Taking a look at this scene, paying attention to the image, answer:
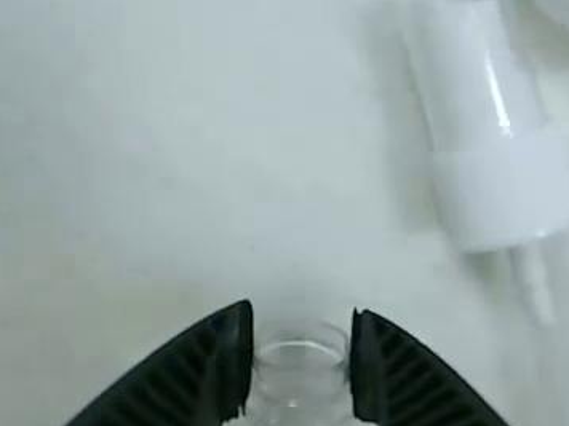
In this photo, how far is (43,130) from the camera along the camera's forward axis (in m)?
0.147

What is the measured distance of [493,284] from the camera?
5.39 inches

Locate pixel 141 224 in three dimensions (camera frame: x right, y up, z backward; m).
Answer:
(-0.029, -0.002, -0.148)

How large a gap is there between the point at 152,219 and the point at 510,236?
0.070 metres

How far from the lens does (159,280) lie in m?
0.150

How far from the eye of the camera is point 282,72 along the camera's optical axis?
5.32 inches

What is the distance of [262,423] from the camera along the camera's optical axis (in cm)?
14.8

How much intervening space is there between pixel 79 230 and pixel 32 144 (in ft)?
0.063

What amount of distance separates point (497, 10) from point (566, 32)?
1.3 centimetres

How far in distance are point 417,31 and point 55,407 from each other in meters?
0.111

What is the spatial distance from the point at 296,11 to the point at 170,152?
3.6 cm

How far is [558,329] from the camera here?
13.6 cm

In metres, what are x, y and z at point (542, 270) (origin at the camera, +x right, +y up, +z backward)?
(0.049, -0.011, -0.134)

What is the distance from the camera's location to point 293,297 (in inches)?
5.67

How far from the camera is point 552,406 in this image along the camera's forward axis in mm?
139

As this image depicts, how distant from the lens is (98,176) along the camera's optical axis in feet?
0.483

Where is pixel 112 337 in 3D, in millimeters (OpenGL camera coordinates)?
(-37, -27, -155)

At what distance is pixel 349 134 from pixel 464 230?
0.028 m
